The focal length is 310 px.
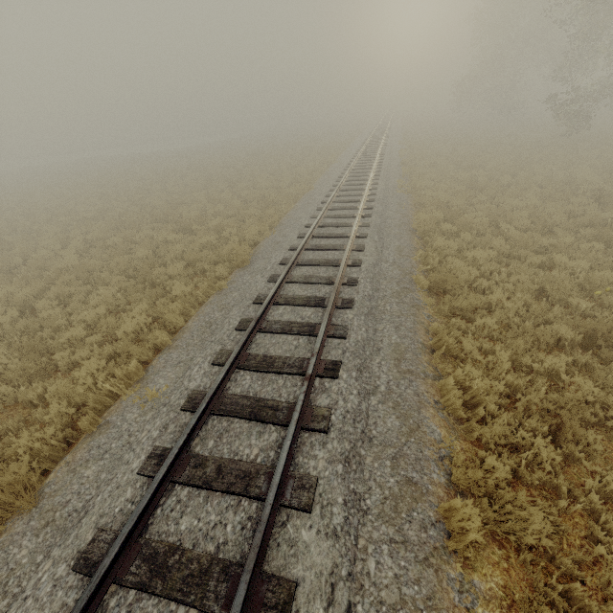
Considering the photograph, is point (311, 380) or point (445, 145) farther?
point (445, 145)

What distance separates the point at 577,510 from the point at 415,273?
5.94 metres

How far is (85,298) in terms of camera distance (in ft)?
33.5

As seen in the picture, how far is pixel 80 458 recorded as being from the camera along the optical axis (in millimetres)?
4785

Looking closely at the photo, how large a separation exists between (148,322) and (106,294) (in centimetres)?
292

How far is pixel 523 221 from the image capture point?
1076cm

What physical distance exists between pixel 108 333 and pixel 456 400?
8119 millimetres

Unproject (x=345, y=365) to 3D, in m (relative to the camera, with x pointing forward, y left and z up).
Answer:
(5.67, -0.72, -1.09)

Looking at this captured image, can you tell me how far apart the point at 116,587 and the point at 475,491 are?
4.29 metres

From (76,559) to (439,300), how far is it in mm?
8272

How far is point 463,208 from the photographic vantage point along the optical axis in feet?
43.7

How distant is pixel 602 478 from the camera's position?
4145 mm

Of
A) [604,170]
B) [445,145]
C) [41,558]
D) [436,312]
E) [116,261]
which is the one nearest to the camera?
[41,558]

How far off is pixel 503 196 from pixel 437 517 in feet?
47.0

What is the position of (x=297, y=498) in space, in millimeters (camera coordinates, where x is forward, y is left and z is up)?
(3791, 113, -2375)

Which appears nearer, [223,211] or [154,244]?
[154,244]

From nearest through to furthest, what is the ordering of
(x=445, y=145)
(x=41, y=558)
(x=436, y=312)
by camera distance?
(x=41, y=558), (x=436, y=312), (x=445, y=145)

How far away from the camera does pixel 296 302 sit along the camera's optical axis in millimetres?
7512

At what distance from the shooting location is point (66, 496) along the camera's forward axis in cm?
429

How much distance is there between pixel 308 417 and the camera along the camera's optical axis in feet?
15.5

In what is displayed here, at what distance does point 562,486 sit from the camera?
4094 mm

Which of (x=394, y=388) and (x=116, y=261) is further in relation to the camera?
(x=116, y=261)
